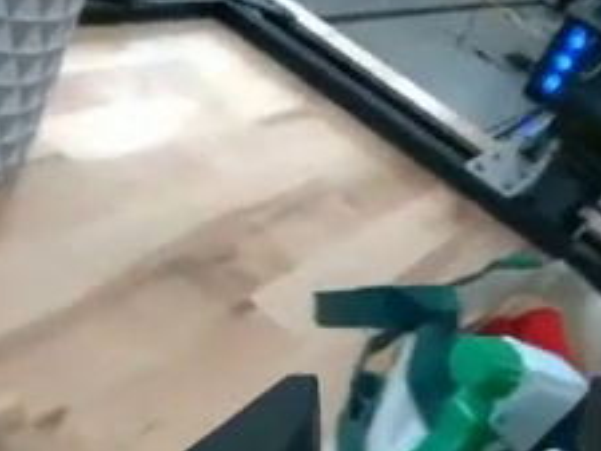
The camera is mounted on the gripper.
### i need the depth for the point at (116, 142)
0.57 m

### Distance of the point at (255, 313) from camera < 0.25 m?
nope

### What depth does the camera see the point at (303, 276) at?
0.54 m

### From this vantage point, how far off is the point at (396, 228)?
0.65 m

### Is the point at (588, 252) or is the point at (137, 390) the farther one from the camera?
the point at (588, 252)

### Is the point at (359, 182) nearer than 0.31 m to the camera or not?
nope

